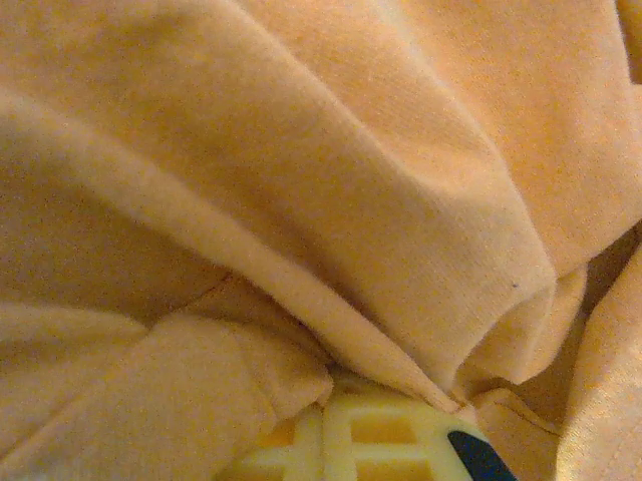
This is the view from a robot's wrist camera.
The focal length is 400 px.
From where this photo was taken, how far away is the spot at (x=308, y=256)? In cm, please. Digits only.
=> 6.9
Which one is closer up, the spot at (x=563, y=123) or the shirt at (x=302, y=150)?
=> shirt at (x=302, y=150)
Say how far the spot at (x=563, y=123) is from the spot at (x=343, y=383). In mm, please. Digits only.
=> 86
